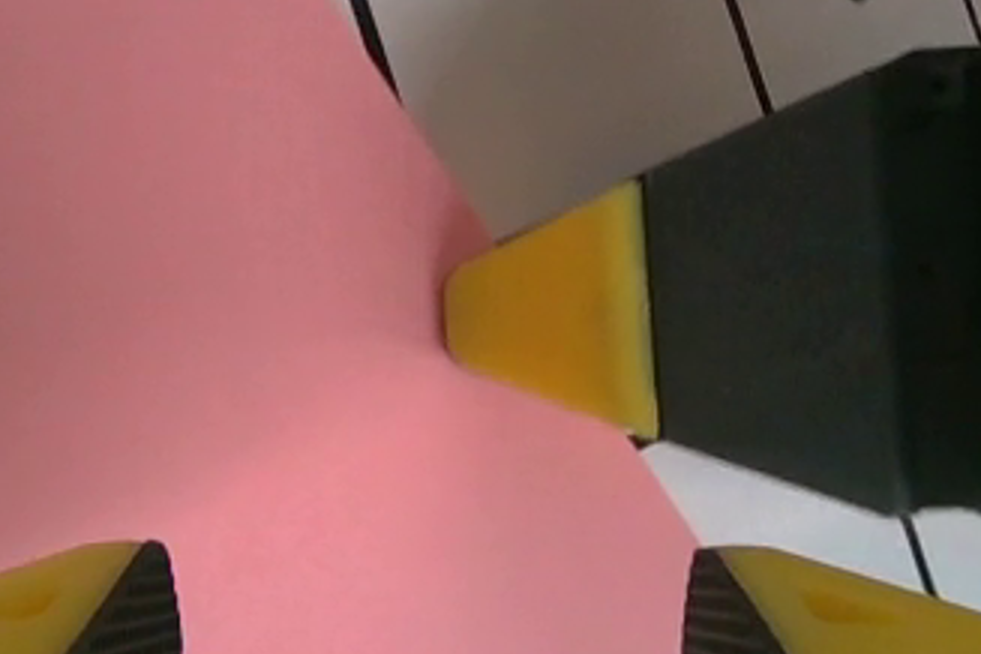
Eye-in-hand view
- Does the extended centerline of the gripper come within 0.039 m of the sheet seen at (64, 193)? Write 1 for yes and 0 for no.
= 0
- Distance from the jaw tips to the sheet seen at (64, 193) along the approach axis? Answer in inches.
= 3.3
